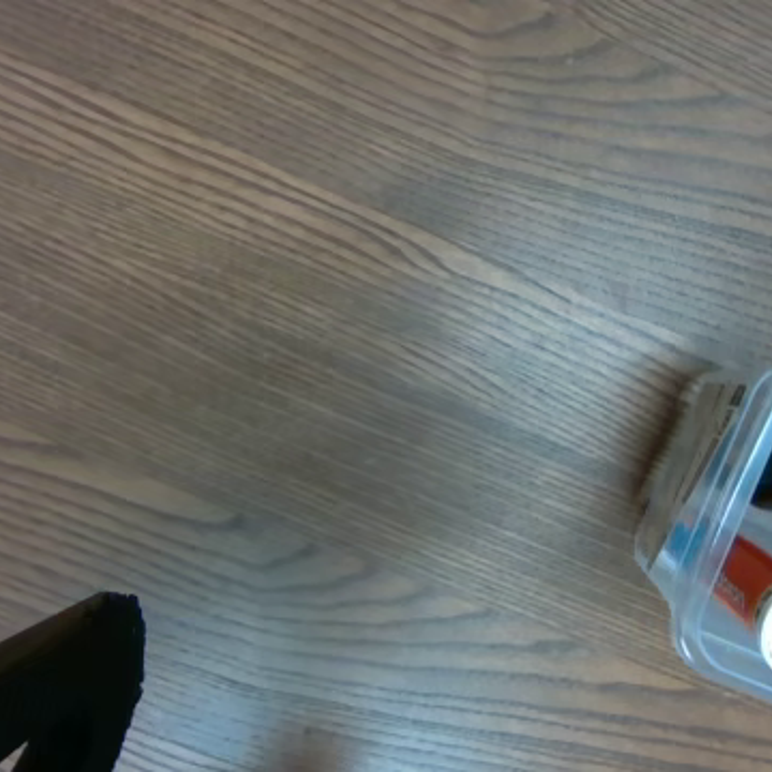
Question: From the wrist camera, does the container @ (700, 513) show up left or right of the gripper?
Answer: Right.

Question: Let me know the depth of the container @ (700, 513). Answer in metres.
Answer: 0.277 m.

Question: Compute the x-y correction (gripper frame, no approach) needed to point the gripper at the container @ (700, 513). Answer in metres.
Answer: 0.091 m to the right, then 0.095 m down.

